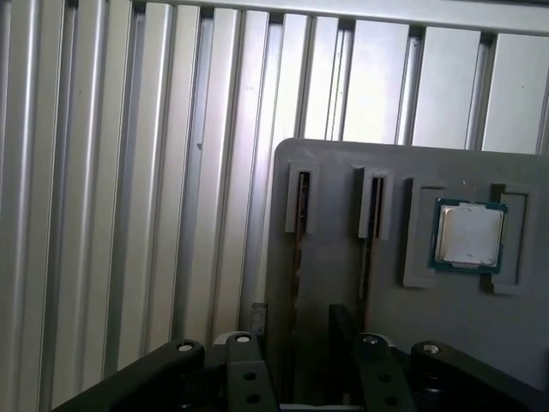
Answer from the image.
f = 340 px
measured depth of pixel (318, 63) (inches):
7
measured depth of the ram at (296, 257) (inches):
7
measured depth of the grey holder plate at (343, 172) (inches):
7
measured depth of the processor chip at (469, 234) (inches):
7
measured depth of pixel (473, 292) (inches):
7
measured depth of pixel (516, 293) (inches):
7
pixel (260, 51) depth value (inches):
8
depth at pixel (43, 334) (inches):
8
